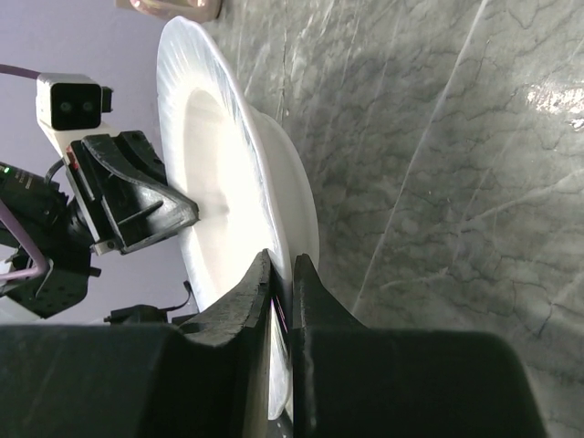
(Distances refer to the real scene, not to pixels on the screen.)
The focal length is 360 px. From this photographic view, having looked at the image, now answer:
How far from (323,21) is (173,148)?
0.432 feet

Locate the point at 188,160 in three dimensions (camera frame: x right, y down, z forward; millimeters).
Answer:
(-79, -41, 254)

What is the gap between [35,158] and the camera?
2.146 feet

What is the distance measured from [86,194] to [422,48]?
27.4cm

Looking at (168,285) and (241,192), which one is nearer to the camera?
(241,192)

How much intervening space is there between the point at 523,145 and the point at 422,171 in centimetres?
4.3

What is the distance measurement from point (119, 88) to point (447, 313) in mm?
735

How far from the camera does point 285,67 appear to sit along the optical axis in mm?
268

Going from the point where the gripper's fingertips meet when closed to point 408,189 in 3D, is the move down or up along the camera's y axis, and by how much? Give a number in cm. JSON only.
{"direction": "up", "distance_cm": 3.1}

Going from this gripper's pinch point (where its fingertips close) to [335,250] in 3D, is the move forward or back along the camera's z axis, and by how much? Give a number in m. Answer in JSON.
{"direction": "forward", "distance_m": 0.070}

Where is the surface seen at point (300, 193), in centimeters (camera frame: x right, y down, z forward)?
(0.1, -1.0, 15.1)

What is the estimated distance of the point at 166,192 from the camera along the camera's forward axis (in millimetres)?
268

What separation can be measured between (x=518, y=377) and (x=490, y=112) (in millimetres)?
110

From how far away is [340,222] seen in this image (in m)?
0.211

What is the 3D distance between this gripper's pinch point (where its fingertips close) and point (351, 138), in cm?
8.4

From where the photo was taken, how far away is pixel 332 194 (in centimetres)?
21.7

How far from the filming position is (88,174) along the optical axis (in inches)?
11.31

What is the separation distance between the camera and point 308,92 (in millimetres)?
237

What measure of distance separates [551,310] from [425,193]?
0.061 m

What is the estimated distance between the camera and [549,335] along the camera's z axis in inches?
4.19

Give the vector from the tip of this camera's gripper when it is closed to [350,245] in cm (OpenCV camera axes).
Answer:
(3.5, -0.2, 5.4)

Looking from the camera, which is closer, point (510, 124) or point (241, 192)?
point (510, 124)

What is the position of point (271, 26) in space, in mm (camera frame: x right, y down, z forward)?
(-22, -154, 288)

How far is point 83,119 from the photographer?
1.017 feet

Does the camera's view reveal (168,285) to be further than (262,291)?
Yes

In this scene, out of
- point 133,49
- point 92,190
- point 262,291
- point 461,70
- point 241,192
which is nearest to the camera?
point 262,291

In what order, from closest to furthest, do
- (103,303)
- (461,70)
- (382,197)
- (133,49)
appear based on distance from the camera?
(461,70) < (382,197) < (133,49) < (103,303)
